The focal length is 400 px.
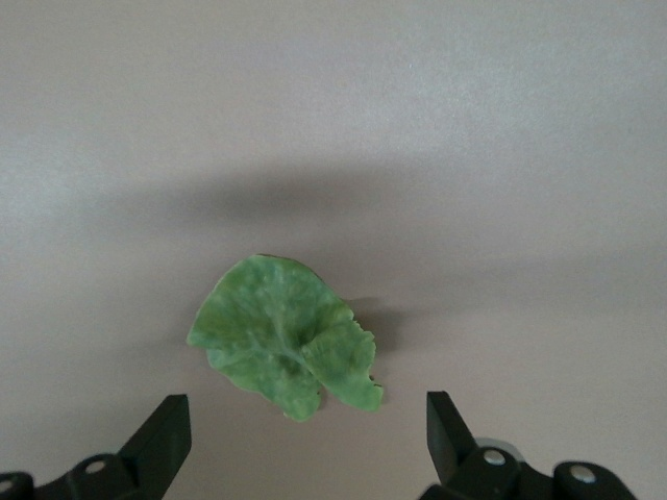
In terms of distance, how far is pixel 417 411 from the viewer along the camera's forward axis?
27.5 cm

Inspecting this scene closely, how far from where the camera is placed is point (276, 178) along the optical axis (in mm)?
243

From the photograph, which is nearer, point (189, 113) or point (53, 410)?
point (189, 113)

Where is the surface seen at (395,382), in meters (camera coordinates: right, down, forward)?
(0.040, 0.088, 0.270)

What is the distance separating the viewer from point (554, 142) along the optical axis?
0.741 feet

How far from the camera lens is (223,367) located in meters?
0.27

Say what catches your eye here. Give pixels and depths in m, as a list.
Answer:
- lettuce [287,336]: 0.254 m

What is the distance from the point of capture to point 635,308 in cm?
24.6

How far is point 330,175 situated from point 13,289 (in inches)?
9.14

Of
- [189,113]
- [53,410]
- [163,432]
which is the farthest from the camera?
[53,410]

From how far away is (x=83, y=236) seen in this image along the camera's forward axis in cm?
26.1

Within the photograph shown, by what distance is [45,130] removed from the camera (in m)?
0.24

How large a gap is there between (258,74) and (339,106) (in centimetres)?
4.9

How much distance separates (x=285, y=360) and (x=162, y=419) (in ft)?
0.44

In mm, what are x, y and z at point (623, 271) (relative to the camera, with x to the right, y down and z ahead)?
(173, 12, 241)

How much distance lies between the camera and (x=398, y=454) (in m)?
0.28

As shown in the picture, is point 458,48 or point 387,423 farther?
point 387,423

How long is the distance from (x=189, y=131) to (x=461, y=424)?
0.696 feet
